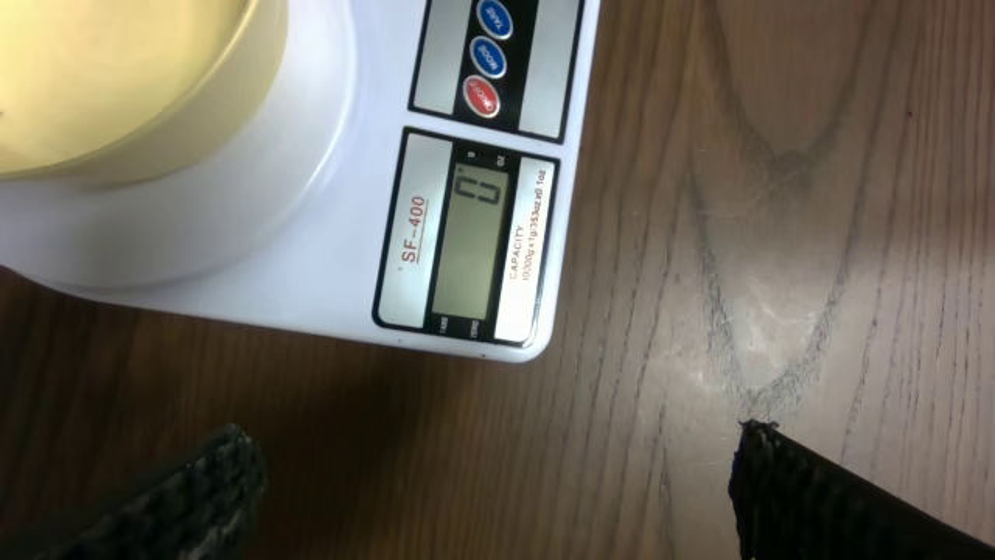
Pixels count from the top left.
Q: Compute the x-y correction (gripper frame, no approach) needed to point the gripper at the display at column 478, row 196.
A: Move 0.7cm left and 2.1cm up.
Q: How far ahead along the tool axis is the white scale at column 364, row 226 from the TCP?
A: Looks like 8.7cm.
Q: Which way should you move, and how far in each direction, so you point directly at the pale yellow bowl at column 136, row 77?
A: Move the gripper 11.0cm left and 6.1cm up.
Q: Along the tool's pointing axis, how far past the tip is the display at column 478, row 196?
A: 9.9cm forward.
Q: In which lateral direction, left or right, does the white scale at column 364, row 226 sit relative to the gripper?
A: Pretty sure it's left.
